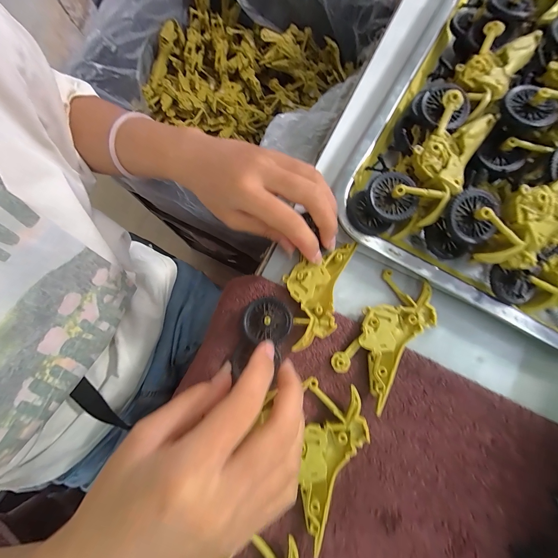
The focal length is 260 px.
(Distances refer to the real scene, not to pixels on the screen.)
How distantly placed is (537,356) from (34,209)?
0.41m

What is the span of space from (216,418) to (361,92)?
29.7cm

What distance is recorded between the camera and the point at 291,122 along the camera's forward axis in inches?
12.85

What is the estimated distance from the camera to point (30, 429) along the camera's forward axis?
0.20 m

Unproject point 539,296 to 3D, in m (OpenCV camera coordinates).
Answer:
(0.203, 0.014, 0.200)

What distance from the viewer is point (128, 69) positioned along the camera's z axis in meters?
0.43

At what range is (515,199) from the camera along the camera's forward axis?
181 mm

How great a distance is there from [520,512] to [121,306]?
0.37 m

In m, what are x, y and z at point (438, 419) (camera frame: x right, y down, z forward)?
(0.122, 0.108, 0.197)

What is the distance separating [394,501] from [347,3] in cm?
67.3

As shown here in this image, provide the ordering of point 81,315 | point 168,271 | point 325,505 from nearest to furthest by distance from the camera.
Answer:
1. point 325,505
2. point 81,315
3. point 168,271

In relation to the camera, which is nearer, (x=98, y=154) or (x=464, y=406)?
(x=464, y=406)

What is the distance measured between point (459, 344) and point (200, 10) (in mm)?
718

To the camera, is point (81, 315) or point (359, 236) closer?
point (359, 236)

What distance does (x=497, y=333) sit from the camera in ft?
0.69

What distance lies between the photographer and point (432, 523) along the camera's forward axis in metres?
0.18

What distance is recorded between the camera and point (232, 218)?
20.9 cm

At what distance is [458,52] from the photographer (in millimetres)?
244

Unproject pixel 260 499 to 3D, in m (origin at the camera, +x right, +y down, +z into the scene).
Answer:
(-0.009, 0.107, 0.125)

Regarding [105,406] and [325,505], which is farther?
[105,406]

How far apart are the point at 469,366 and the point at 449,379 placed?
0.085ft

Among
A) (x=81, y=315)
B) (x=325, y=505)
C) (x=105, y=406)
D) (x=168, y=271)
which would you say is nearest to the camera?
(x=325, y=505)

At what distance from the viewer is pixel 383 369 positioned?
0.632 ft
